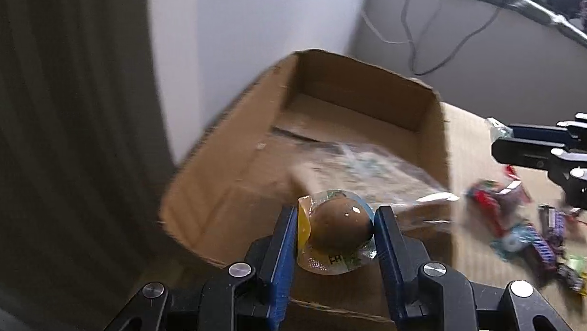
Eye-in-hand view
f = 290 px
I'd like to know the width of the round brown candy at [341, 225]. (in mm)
It measures about 25mm.
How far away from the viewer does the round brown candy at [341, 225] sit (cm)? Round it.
Maybe 11cm.
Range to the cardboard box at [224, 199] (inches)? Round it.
The cardboard box at [224, 199] sits about 8in away.
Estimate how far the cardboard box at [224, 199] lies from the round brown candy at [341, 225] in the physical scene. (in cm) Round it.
14cm or so.
